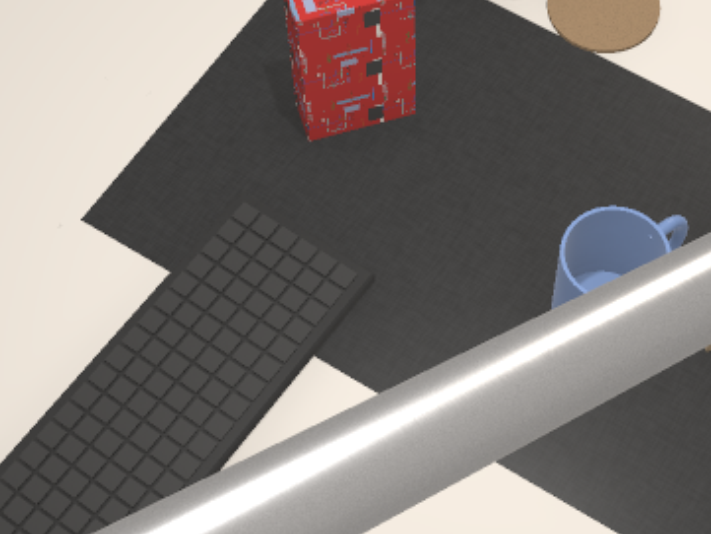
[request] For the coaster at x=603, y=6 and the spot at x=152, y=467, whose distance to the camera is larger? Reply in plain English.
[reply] That's the coaster at x=603, y=6.
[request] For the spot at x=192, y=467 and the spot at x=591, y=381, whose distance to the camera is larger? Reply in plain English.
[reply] That's the spot at x=192, y=467.
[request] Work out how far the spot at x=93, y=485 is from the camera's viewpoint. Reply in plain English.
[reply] 1.19 m, roughly.
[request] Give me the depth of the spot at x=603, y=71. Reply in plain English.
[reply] Maybe 1.37 m.
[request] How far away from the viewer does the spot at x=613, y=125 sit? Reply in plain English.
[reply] Its depth is about 1.34 m.
